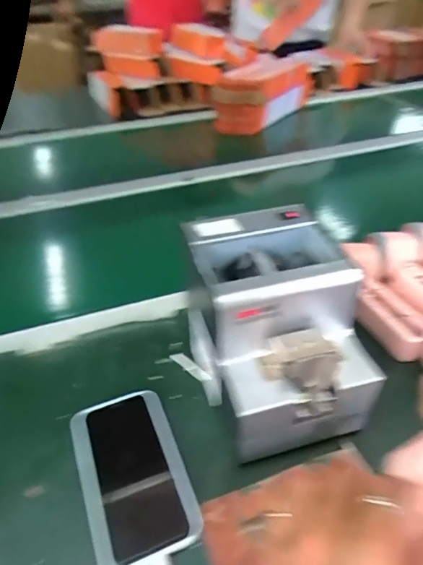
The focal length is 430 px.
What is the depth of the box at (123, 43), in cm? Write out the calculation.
Endpoints: (91, 39), (162, 42)
Real size ≈ 19.7 cm
Size in pixels = sqrt((162 - 91)^2 + (42 - 39)^2) = 71 px
Distance from the camera = focal length * real size / size in pixels = 430 * 19.7 / 71 = 119.3 cm
